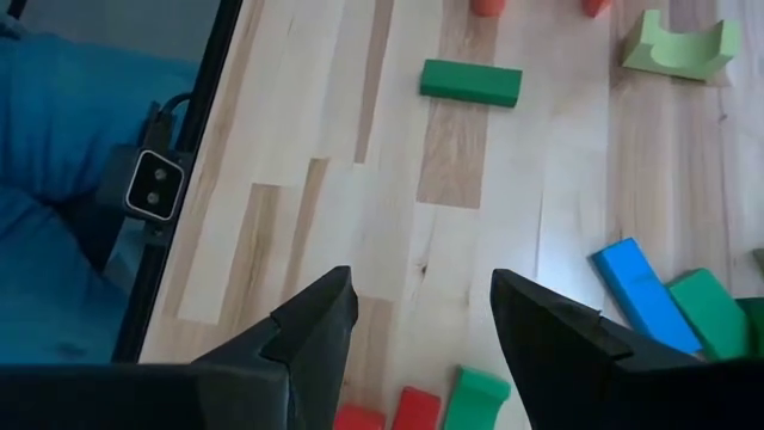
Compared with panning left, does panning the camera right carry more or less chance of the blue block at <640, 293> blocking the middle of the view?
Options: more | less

more

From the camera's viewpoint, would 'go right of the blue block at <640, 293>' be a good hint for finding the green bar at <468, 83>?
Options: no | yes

no

